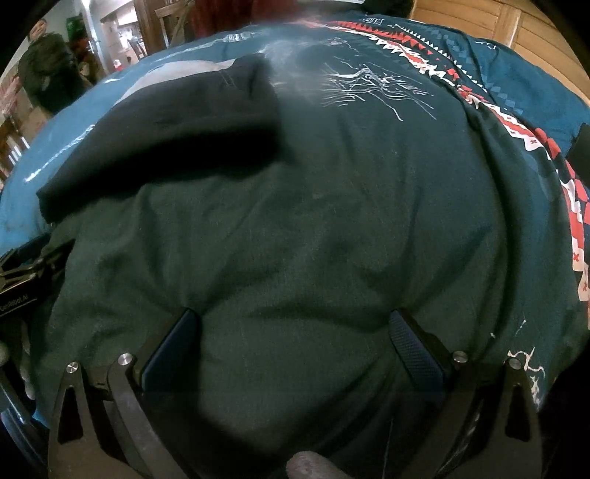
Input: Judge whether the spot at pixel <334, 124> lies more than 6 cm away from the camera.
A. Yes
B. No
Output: A
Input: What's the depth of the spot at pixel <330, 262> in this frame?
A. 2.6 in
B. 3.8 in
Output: B
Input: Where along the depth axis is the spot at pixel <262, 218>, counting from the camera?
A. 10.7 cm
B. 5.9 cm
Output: A
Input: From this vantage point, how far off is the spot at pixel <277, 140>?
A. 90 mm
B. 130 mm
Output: B
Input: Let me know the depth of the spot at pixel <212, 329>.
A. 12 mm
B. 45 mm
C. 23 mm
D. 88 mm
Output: D
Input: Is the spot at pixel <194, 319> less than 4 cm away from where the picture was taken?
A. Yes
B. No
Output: B
